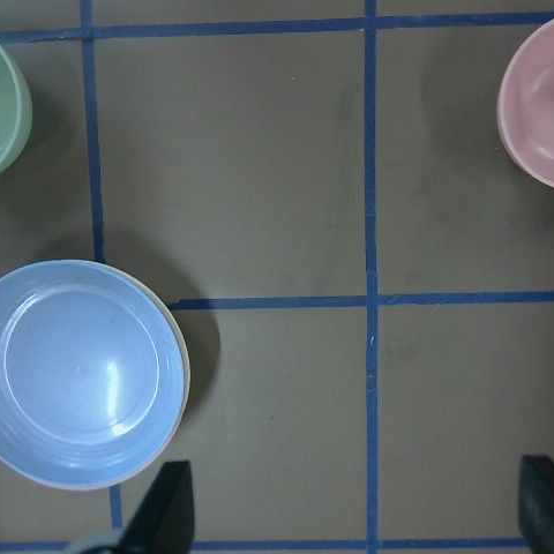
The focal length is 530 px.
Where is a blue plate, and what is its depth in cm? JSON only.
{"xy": [73, 366], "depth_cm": 49.3}
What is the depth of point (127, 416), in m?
0.496
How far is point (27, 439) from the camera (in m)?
0.489
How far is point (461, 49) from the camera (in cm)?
46.0
